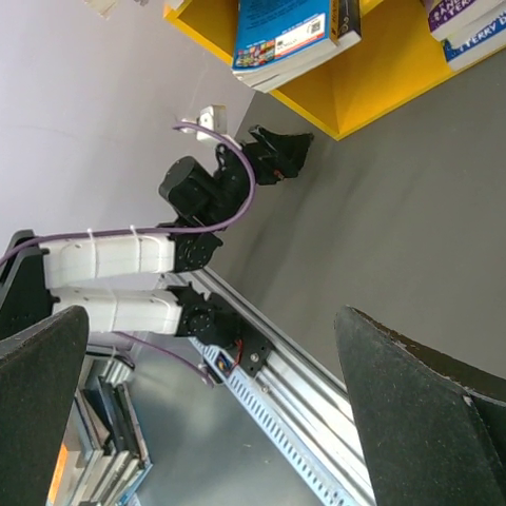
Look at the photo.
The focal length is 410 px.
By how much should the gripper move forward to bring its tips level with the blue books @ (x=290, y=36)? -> roughly 42.1 centimetres
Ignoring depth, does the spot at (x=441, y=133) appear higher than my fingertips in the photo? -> yes
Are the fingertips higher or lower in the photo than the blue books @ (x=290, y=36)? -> lower
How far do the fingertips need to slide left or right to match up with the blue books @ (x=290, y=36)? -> 8.5 centimetres to the right
